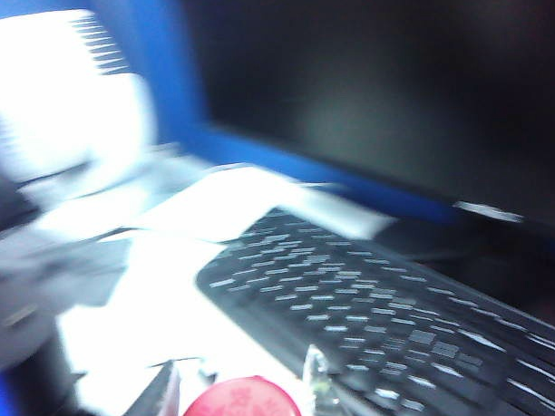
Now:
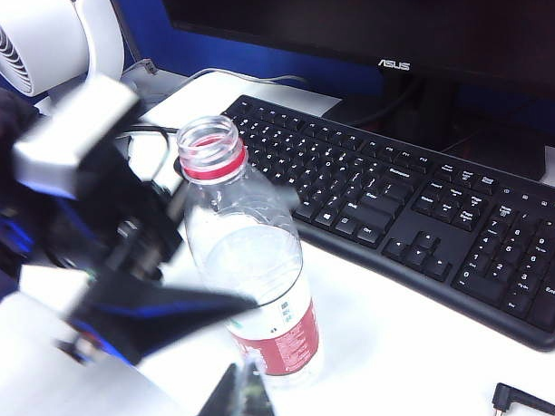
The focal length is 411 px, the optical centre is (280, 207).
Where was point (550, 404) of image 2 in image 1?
out of view
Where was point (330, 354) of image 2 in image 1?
out of view
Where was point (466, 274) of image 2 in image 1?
out of view
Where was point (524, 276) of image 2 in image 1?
out of view
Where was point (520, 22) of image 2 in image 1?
out of view
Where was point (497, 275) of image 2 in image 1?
out of view
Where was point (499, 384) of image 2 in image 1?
out of view
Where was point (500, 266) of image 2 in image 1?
out of view
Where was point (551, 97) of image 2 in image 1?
out of view
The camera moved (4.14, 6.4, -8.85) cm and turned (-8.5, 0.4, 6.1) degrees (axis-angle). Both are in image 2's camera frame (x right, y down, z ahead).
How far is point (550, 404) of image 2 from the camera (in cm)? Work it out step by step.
In image 1: out of view, so can't triangulate
Depth ≈ 27.8 cm
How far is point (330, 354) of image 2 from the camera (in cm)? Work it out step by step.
In image 1: out of view, so can't triangulate
Depth ≈ 34.2 cm
